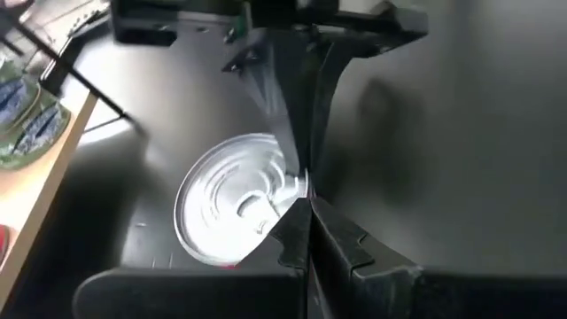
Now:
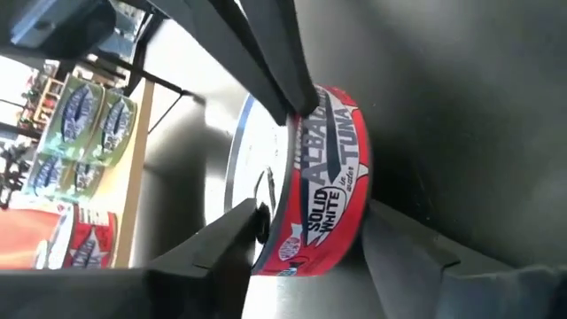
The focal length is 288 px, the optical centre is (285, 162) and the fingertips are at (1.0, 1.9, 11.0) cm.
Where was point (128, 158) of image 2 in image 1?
[41, 168]
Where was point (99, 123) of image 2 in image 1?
[23, 122]
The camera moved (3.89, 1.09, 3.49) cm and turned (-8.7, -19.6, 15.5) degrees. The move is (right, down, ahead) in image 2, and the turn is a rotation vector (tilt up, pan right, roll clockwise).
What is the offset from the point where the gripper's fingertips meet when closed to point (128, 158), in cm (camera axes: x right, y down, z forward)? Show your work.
Same point in image 1: (41, 168)
Lens distortion: small
With the camera's turn undone = (41, 168) rotated by (8.7, 19.6, -15.5) degrees = (179, 168)
Shift in x = 179 - 128 = 51 px
Pixels from centre = 179 - 285 = -106 px
Depth = (focal length * move right - pixels from centre * move ahead) / shift = (288 * 3.89 - (-106) * 3.49) / 51 = (1120.32 - (-369.94)) / 51 = 1490.26 / 51 = 29.2 cm
Right of the camera ≈ -16.1 cm
Down from the camera ≈ -0.5 cm
From the fingertips = (right, down, depth) - fingertips = (-16.1, -0.5, 29.2) - (1.0, 1.9, 11.0) = (-17.1, -2.4, 18.2) cm
Between the fingers? no
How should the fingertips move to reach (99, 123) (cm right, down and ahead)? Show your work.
Same point in image 1: (23, 122)
Lens distortion: small
With the camera's turn undone = (23, 122) rotated by (8.7, 19.6, -15.5) degrees = (156, 136)
Shift in x = 156 - 99 = 57 px
Pixels from centre = 156 - 285 = -129 px
Depth = (focal length * move right - pixels from centre * move ahead) / shift = (288 * 3.89 - (-129) * 3.49) / 57 = (1120.32 - (-450.21)) / 57 = 1570.53 / 57 = 27.6 cm
Right of the camera ≈ -18.0 cm
Down from the camera ≈ -3.8 cm
From the fingertips = (right, down, depth) - fingertips = (-18.0, -3.8, 27.6) - (1.0, 1.9, 11.0) = (-19.0, -5.7, 16.6) cm
Between the fingers? no
